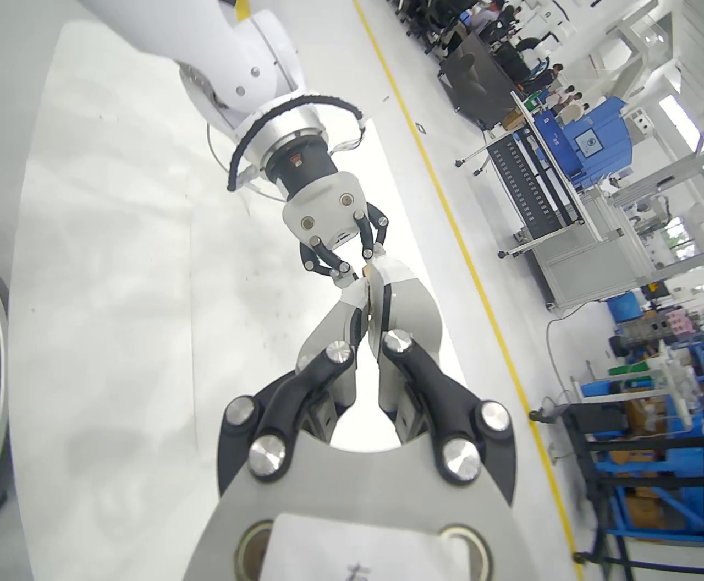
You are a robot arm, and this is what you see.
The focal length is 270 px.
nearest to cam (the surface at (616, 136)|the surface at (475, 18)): The surface at (475, 18)
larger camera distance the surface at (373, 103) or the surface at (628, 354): The surface at (628, 354)
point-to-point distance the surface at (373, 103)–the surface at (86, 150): 8.8 feet
